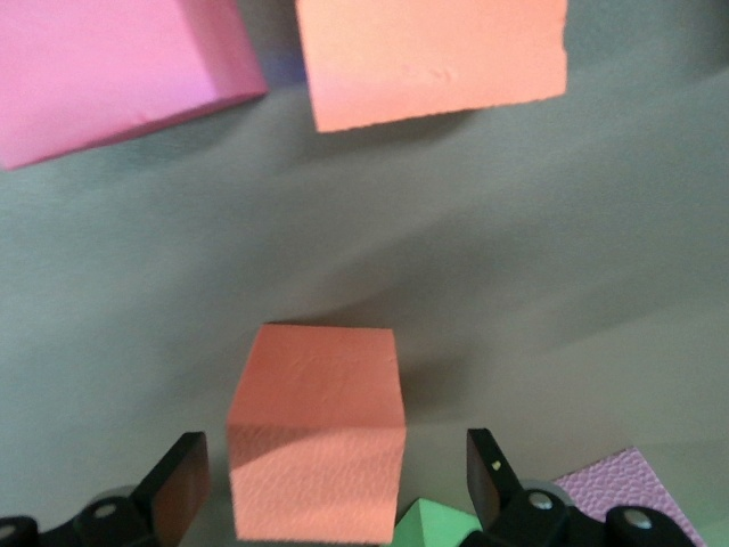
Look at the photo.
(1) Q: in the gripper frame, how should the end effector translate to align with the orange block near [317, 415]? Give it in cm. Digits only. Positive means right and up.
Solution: (-0.6, 1.4)
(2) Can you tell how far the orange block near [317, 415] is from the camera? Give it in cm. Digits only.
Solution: 14.9
